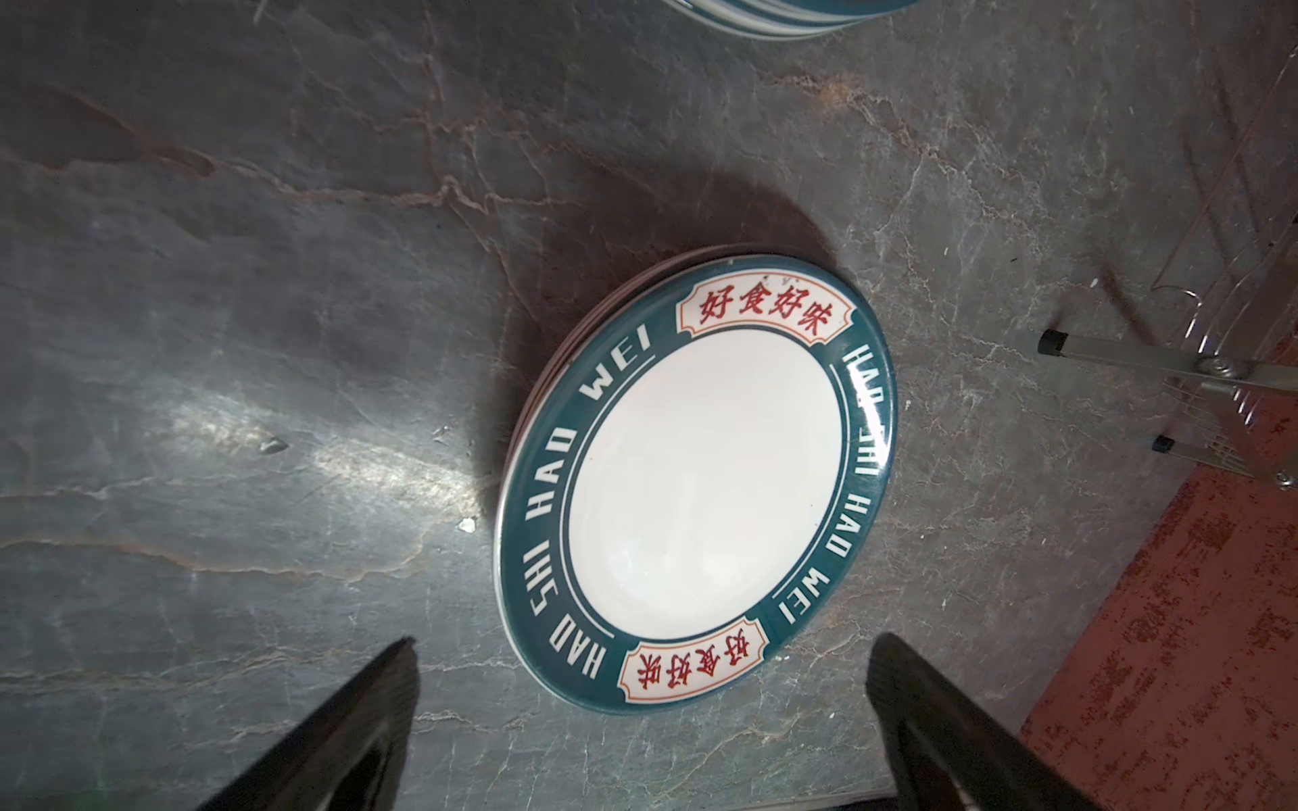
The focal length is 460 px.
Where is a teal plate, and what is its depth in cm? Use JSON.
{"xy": [700, 460], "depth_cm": 20.1}
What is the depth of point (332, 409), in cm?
14.2
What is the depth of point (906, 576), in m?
0.33
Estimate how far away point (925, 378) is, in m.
0.27
